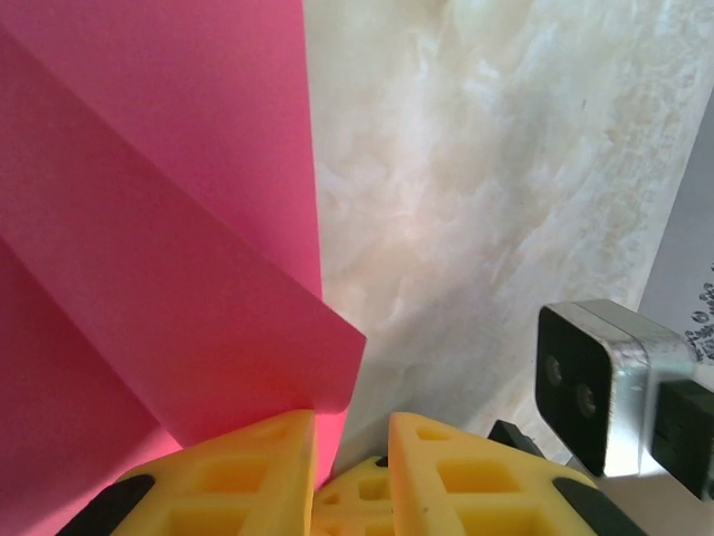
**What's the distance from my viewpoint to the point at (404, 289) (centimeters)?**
14.2

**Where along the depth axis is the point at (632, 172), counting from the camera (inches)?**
10.9

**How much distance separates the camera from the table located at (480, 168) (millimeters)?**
151

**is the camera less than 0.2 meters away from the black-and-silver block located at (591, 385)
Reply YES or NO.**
YES

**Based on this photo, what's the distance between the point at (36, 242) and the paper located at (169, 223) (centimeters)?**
1.9

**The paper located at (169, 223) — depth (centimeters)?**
7.1

